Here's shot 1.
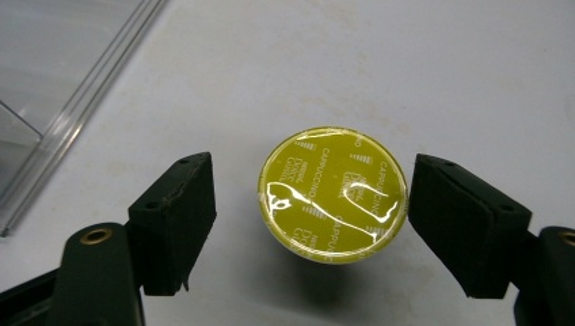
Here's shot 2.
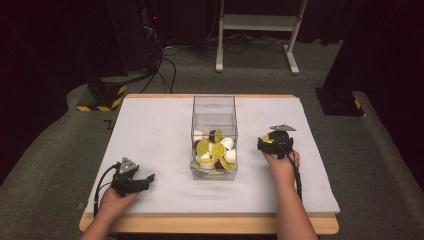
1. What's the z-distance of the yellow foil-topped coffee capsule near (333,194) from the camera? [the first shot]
10.1cm
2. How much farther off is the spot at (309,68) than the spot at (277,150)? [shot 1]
7.8cm
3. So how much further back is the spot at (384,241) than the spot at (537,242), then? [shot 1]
3.2cm
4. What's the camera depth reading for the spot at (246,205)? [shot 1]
13.9cm
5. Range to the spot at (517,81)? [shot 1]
19.1cm
